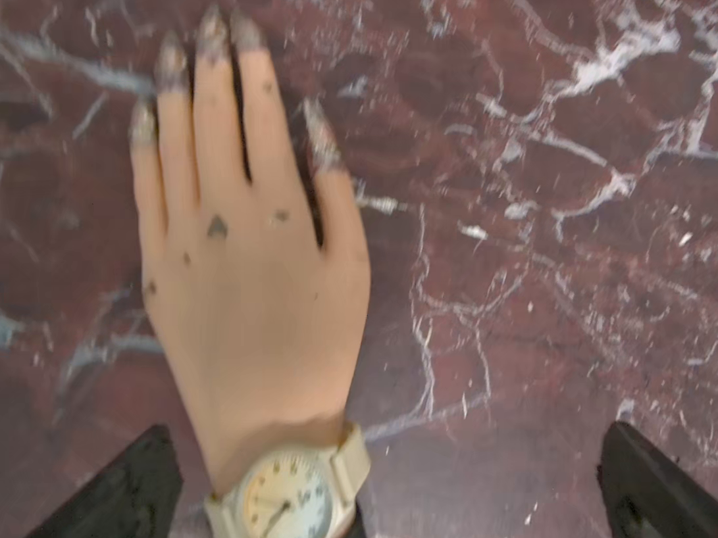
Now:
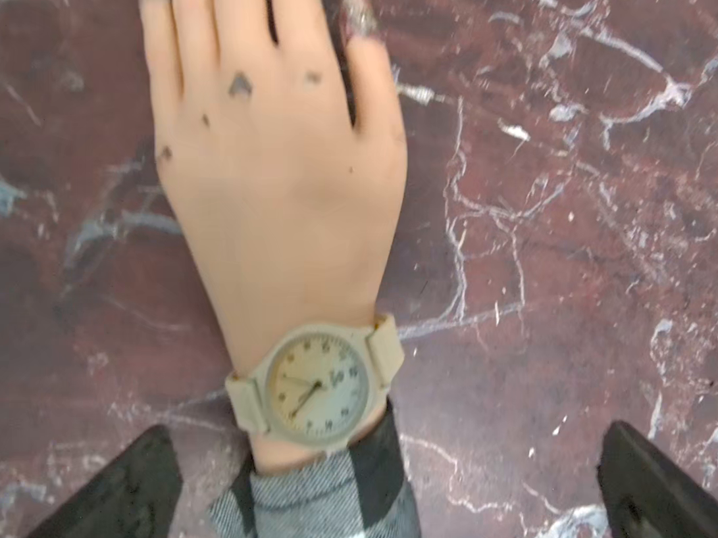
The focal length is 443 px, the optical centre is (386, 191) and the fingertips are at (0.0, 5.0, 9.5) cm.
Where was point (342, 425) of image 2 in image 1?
out of view
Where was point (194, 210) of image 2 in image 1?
[175, 340]
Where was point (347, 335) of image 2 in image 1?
[313, 456]
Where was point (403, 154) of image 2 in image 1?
[366, 272]
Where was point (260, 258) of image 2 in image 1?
[234, 382]
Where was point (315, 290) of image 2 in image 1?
[284, 412]
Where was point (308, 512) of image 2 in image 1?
out of view
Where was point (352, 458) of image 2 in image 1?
out of view
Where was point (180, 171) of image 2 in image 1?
[164, 304]
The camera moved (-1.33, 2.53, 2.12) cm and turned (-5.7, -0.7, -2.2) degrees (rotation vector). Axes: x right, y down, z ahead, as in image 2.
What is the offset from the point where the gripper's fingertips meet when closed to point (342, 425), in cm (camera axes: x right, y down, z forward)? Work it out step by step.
Match in image 1: out of view, so can't triangulate
Depth by eye: about 12.5 cm
Right of the camera: about -1.2 cm
Down from the camera: about 6.2 cm
Offset = (right, down, depth) - fingertips = (-1.2, 6.2, 12.5) - (0.0, 5.0, 9.5) = (-1.2, 1.2, 3.0) cm
Would closing now pinch that exact spot? no
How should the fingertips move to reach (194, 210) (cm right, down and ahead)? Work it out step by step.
Match in image 1: (175, 340)
Lens distortion: small, but non-square pixels can throw off triangulation
Depth by eye: about 14.2 cm
Right of the camera = (x - centre x) * depth / focal length = (194 - 386) * 14.2 / 443 = -6.2 cm
Down from the camera = (y - centre y) * depth / focal length = (210 - 191) * 14.2 / 443 = 0.6 cm
Offset = (right, down, depth) - fingertips = (-6.2, 0.6, 14.2) - (0.0, 5.0, 9.5) = (-6.2, -4.4, 4.7) cm
Would closing now pinch that exact spot? no
